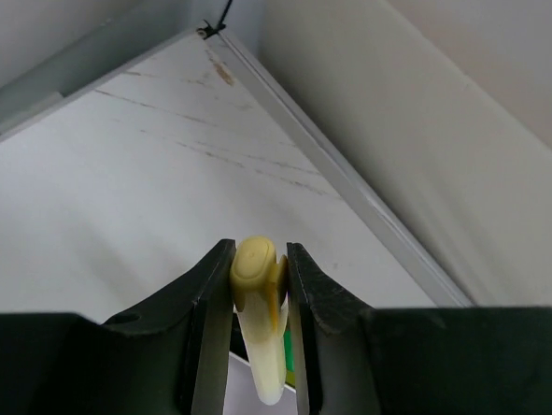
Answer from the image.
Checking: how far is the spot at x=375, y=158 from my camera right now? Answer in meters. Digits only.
0.415
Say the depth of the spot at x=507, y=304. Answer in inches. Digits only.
15.2
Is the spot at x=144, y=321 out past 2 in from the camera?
yep
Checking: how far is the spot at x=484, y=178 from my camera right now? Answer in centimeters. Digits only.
31.5
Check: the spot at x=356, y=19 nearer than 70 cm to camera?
yep
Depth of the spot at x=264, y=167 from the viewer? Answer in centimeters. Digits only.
39.0
